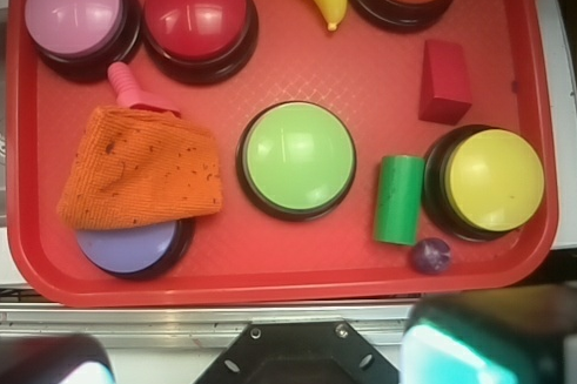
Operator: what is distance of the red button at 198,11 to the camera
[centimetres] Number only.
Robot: 25.6
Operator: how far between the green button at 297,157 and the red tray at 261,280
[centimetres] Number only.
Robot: 9.3
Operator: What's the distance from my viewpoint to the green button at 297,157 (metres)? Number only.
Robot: 0.266
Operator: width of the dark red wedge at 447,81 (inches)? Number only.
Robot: 1.3
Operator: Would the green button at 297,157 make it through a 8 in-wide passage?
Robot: yes
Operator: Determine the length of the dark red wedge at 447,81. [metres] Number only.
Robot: 0.063
